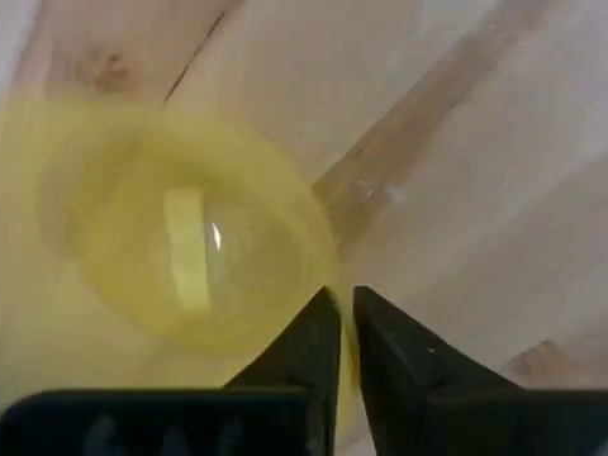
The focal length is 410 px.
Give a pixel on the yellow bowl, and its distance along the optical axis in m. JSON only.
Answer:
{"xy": [115, 266], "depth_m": 0.145}

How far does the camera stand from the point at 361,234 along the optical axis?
123 mm

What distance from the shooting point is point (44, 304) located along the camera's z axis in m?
0.160

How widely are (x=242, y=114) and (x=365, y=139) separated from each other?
0.034m

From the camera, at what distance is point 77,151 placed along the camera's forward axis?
0.127 m

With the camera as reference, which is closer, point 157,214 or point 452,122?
point 452,122

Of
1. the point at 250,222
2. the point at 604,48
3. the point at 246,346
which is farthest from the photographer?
the point at 246,346

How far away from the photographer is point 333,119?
108 millimetres

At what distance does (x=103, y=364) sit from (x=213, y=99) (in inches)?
4.55

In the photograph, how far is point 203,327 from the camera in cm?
14.8

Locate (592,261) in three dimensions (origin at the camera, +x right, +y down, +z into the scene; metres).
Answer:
(0.082, 0.010, 0.115)

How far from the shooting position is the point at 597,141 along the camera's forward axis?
0.100 metres

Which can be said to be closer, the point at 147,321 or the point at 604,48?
the point at 604,48

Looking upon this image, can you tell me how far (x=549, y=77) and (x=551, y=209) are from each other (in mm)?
35

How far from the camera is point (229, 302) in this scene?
0.142m

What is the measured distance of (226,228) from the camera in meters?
0.130

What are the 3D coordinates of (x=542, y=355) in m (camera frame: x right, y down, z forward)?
(0.079, 0.042, 0.133)
